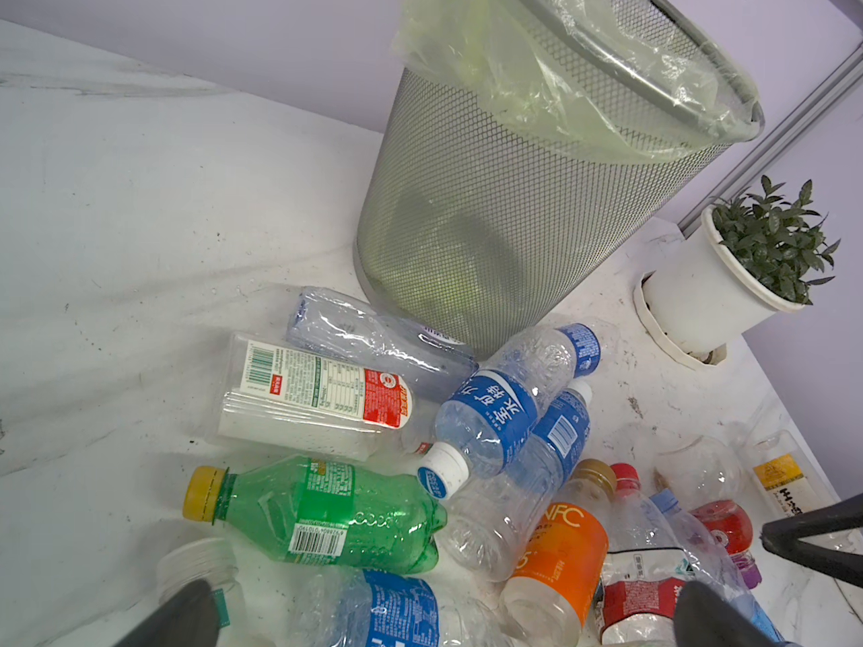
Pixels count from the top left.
- Putting the Pocari Sweat bottle @ (495, 407) and the green bottle @ (320, 511) in a lunchbox without changing their sideways order in the image, on which side does the Pocari Sweat bottle @ (495, 407) end up: right or left?
a: right
b: left
- a
- A horizontal line sweeps up the photo from the bottom edge. Which of the Pocari Sweat bottle @ (495, 407) or the green bottle @ (320, 511) does it touch first?
a: the Pocari Sweat bottle
b: the green bottle
- b
- Going to the green bottle @ (320, 511) after the Pocari Sweat bottle @ (495, 407), would the gripper head left or right?
a: left
b: right
- a
- If you rotated this photo by 180 degrees, would the Pocari Sweat bottle @ (495, 407) be the lower of the two, compared with the green bottle @ (320, 511)?
a: yes
b: no
- a
